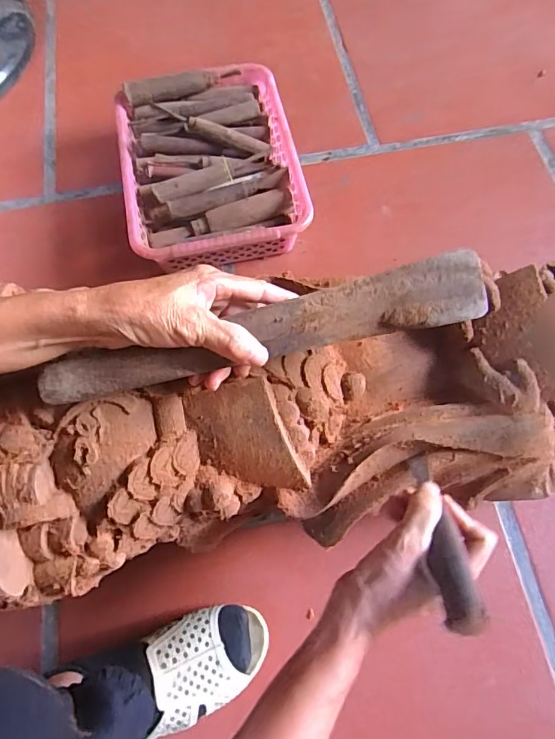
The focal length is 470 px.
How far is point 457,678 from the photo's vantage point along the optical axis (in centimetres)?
47.8

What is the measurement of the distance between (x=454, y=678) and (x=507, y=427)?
0.908 ft

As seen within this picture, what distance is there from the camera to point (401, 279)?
33.7cm

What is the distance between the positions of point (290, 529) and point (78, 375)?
307 millimetres

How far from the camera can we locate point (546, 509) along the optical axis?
1.755 ft

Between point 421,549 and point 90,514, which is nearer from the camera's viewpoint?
point 421,549

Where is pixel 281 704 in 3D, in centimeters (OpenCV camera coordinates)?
(0.3, 21.0, 29.3)

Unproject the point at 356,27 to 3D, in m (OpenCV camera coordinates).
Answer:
(0.143, -0.617, 0.843)

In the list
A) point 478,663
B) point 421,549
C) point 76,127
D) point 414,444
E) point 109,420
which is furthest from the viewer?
point 76,127

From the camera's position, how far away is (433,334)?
469 mm

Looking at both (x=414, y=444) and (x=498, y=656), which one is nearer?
(x=414, y=444)

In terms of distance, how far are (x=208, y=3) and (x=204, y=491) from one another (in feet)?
3.106

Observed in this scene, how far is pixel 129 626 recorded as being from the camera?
0.481 m

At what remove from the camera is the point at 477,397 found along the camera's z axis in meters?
0.442

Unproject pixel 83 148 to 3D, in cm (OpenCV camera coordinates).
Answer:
(-31.6, -35.9, 76.1)

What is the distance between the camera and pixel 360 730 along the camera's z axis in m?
0.465

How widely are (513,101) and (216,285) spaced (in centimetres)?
72.1

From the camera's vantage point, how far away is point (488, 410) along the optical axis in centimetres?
42.0

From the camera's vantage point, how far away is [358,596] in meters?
0.332

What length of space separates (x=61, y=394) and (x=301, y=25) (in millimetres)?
834

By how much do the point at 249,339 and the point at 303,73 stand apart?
26.59 inches

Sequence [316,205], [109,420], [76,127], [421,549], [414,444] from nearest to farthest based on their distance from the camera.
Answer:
[421,549], [109,420], [414,444], [316,205], [76,127]

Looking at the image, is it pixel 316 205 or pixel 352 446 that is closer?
pixel 352 446
